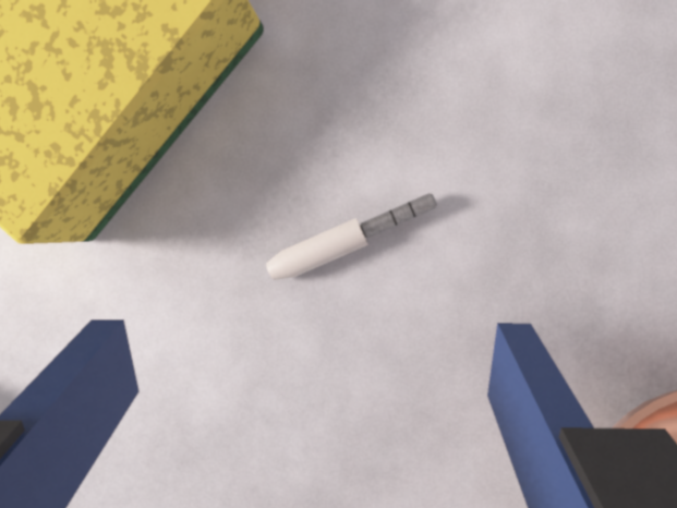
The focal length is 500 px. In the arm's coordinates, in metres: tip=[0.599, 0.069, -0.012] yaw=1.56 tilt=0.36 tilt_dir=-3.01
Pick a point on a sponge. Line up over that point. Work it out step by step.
Sponge: at (59, 100)
Spot straight below the gripper: (335, 313)
Offset right in the picture: about -0.086 m
Offset up in the picture: about 0.075 m
Picture right, in the arm's axes = (cos(yaw), sin(yaw)) = (cos(1.56), sin(1.56)) = (0.011, 1.000)
Picture up, in the arm's axes = (-sin(yaw), cos(yaw)) = (-1.000, 0.011)
Move = offset right * picture right + offset up * picture up = -0.086 * (0.011, 1.000) + 0.075 * (-1.000, 0.011) = (-0.076, -0.085) m
Goal = tip + move = (0.599, 0.069) + (-0.076, -0.085) = (0.523, -0.016) m
Length of the move = sqrt((-0.076)^2 + (-0.085)^2) = 0.114 m
Lined up before moving (within 0.02 m)? 0.114 >= 0.02, so no
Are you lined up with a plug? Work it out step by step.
Plug: at (342, 239)
Spot straight below the gripper: (335, 313)
Offset right in the picture: about 0.004 m
Offset up in the picture: about 0.030 m
Picture right, in the arm's axes = (cos(yaw), sin(yaw)) = (cos(1.56), sin(1.56)) = (0.011, 1.000)
Picture up, in the arm's axes = (-sin(yaw), cos(yaw)) = (-1.000, 0.011)
Move = offset right * picture right + offset up * picture up = 0.004 * (0.011, 1.000) + 0.030 * (-1.000, 0.011) = (-0.030, 0.004) m
Goal = tip + move = (0.599, 0.069) + (-0.030, 0.004) = (0.569, 0.073) m
Length of the move = sqrt((-0.030)^2 + 0.004^2) = 0.030 m
Lined up (within 0.02 m)? 0.030 >= 0.02, so no
